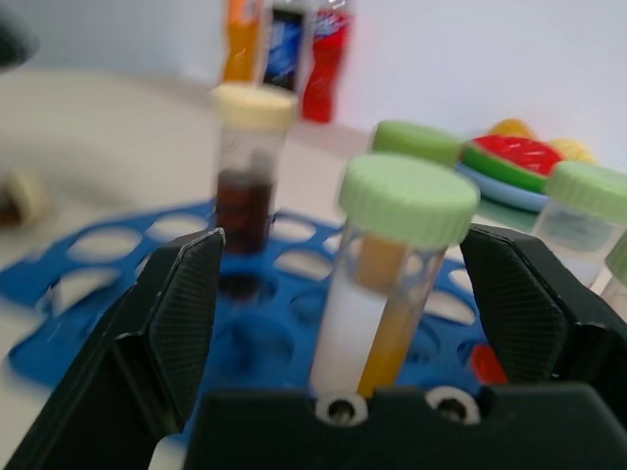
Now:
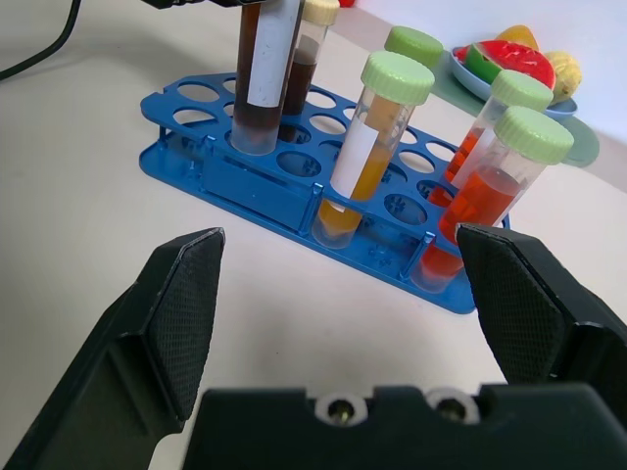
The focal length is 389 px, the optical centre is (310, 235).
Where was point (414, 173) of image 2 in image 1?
[451, 328]
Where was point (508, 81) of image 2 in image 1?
[577, 178]
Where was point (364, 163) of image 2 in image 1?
[367, 352]
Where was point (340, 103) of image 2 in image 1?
[320, 228]
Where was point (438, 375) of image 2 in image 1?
out of view
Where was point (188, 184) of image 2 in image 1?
hidden
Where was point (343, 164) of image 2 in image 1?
[329, 357]
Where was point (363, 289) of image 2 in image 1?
out of view
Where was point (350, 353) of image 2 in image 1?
out of view
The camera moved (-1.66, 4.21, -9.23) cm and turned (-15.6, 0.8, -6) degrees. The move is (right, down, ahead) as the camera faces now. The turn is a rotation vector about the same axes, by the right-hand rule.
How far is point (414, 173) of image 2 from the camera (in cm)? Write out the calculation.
Match in image 1: (451, 328)
Lens distortion: small
With the camera's turn undone = (451, 328) rotated by (15.6, -0.8, 6) degrees = (436, 234)
Parallax in y = 234 - 173 = 61 px
Pixels from centre = 234 - 235 = -1 px
Depth = (focal length * move down - pixels from centre * move ahead) / parallax = (389 * 4.21 - (-1) * (-9.23)) / 61 = (1637.69 - 9.23) / 61 = 1628.46 / 61 = 26.7 cm
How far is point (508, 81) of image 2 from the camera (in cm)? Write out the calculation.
Match in image 1: (577, 178)
Lens distortion: small
With the camera's turn undone = (577, 178) rotated by (15.6, -0.8, 6) degrees = (598, 95)
Parallax in x = 598 - 508 = 90 px
Pixels from centre = 598 - 310 = 288 px
Depth = (focal length * move right - pixels from centre * move ahead) / parallax = (389 * (-1.66) - 288 * (-9.23)) / 90 = (-645.74 - (-2658.24)) / 90 = 2012.5 / 90 = 22.4 cm
